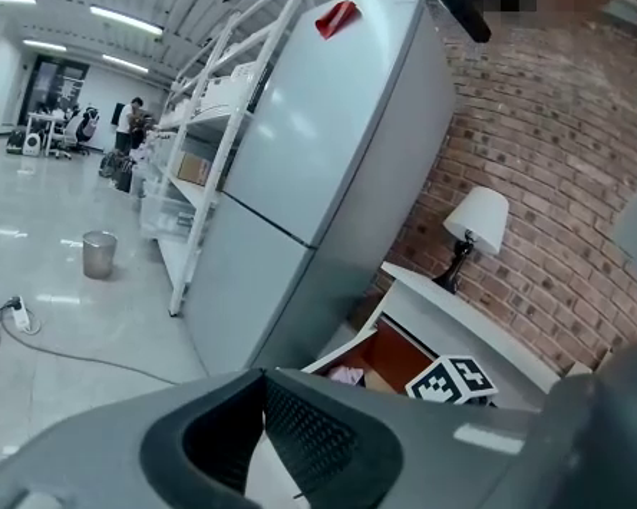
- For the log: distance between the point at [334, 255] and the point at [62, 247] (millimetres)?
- 1597 mm
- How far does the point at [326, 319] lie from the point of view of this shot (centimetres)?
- 83 cm
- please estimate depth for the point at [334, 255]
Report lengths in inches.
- 25 in
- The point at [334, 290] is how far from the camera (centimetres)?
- 75 cm
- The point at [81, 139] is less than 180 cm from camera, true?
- no
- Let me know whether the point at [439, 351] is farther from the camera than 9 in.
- yes
